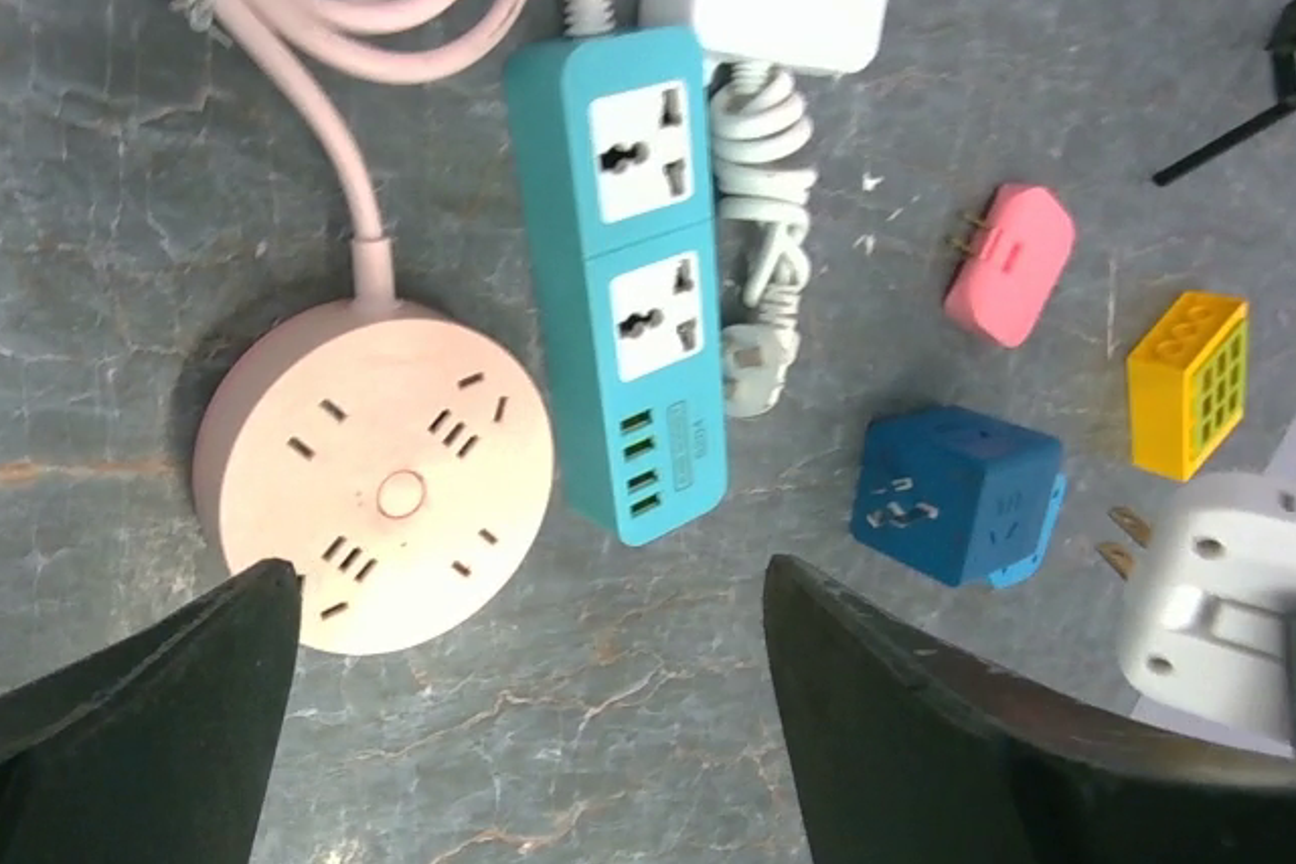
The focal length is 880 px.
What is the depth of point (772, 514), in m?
0.382
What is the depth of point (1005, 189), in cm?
38.3
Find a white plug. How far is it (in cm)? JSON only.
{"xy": [1266, 545], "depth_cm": 19.4}
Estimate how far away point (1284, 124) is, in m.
0.517
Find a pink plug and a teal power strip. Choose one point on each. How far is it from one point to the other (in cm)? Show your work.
Pink plug: pixel (1021, 245), depth ≈ 38.5 cm
Teal power strip: pixel (604, 94), depth ≈ 23.4 cm
Difference across the image ≈ 19.6 cm
Depth difference = 38.5 − 23.4 = 15.1 cm
Total distance = √(difference across the image² + depth difference²) = √(19.6² + 15.1²) = 24.7 cm
